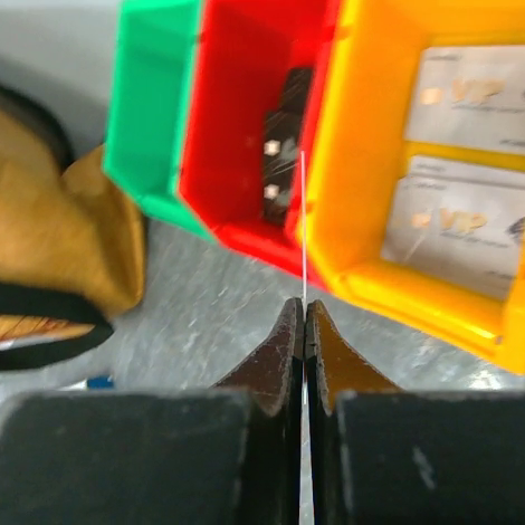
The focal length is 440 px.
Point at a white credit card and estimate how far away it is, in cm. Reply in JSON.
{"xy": [480, 97], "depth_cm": 23.7}
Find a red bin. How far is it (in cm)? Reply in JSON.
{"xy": [261, 32], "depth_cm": 30.3}
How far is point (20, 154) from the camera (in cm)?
40.8
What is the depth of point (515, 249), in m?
0.234
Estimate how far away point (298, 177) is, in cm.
23.8
